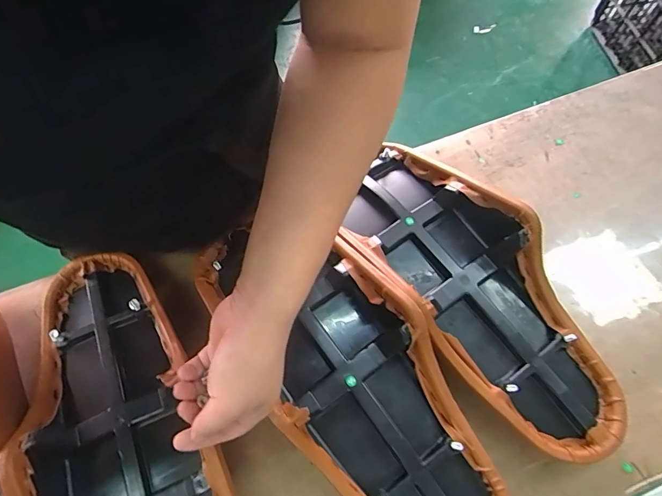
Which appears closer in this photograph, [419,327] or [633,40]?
[419,327]

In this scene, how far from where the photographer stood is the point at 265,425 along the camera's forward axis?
0.473 metres

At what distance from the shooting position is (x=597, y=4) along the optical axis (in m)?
2.014

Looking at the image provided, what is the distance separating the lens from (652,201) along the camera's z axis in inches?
23.22

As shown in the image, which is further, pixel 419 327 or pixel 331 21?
pixel 419 327

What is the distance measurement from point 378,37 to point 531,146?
49.9 cm

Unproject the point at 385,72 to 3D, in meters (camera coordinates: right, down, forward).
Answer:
(0.038, -0.124, 0.301)

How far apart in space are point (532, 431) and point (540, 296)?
0.503 feet

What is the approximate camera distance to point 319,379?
18.70 inches

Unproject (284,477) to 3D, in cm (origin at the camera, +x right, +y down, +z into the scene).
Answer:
(-5.3, 25.5, 46.1)

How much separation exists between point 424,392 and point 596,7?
227.6 cm

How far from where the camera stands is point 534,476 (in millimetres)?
484

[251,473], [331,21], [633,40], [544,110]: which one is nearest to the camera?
[331,21]

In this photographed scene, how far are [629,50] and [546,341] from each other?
1.855m

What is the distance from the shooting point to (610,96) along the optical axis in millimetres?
772

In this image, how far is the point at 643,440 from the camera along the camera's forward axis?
50.0 cm

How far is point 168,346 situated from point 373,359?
0.231 meters

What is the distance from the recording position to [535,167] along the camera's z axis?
67.4 cm

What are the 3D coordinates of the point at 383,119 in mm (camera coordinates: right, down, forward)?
(38, -96, 316)

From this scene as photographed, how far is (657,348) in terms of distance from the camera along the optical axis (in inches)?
22.34

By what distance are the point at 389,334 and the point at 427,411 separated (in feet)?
0.291

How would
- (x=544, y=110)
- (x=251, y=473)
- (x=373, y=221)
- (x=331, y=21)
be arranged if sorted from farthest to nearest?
(x=544, y=110)
(x=373, y=221)
(x=251, y=473)
(x=331, y=21)

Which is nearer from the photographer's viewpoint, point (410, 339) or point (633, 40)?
point (410, 339)
